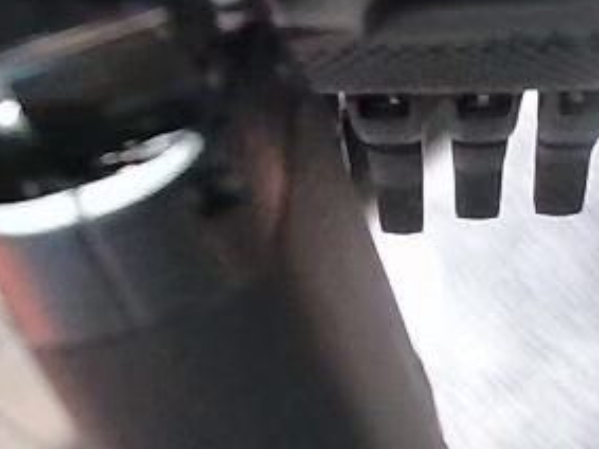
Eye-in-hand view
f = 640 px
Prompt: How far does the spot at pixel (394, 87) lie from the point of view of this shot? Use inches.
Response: 3.3

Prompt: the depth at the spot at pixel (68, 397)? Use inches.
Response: 3.0

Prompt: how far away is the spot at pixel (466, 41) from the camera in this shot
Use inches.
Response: 2.7

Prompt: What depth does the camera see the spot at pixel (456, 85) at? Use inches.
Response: 3.2

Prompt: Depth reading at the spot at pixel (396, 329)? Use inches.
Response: 3.3

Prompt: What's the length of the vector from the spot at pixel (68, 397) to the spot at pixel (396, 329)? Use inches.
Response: 1.5

